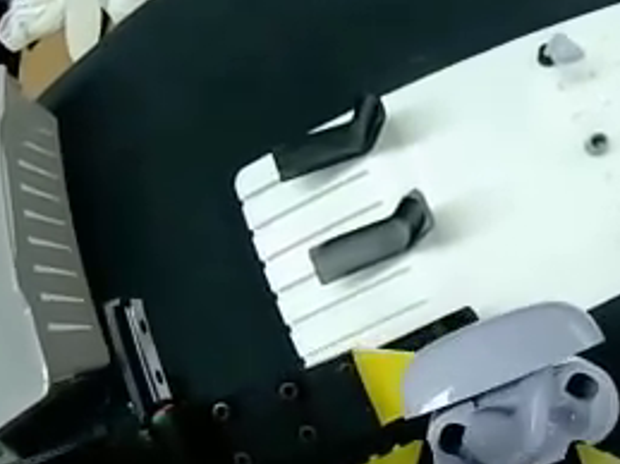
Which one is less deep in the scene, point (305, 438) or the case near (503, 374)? The case near (503, 374) is closer to the camera.
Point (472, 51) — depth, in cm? Close to 28.0 centimeters.
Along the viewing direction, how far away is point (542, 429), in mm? Close to 105 millimeters.
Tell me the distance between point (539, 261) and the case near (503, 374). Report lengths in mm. About 172 millimeters, straight-line.
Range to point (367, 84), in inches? Roughly 11.8 inches from the viewpoint.
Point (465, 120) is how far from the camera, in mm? 268 millimeters, roughly.
